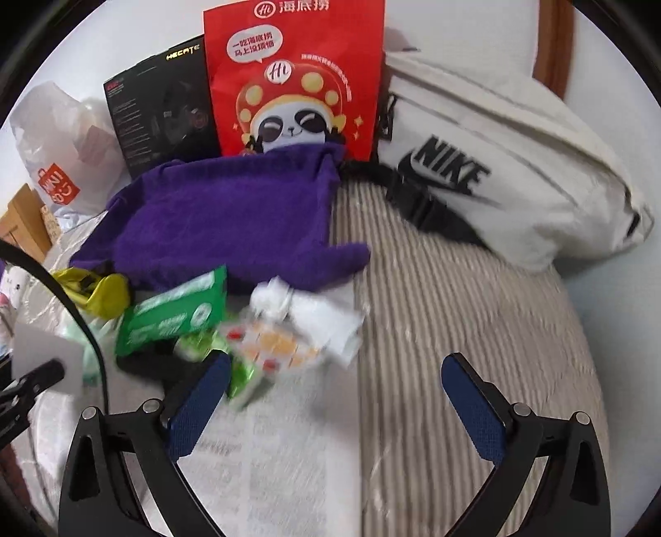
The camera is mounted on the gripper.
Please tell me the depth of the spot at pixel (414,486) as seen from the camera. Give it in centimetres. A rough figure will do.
Approximately 12 cm.
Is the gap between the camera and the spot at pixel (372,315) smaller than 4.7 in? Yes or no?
no
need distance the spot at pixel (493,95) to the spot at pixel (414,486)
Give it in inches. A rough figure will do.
Somewhere around 14 in.
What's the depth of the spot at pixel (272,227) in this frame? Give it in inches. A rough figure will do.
Estimated at 11 in.
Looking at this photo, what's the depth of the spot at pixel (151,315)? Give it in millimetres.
178 mm or so.
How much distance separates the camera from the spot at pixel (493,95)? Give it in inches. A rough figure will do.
It's about 7 in away.
